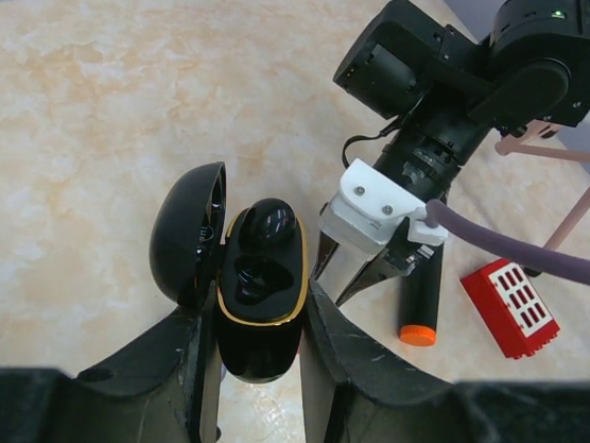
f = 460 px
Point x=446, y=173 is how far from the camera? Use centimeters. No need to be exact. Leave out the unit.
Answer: 35
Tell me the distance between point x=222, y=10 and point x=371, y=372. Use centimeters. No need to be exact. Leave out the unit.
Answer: 58
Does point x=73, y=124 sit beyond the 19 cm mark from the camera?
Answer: Yes.
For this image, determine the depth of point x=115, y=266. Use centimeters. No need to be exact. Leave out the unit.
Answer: 37
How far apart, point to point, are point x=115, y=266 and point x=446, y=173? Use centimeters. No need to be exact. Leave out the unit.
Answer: 27
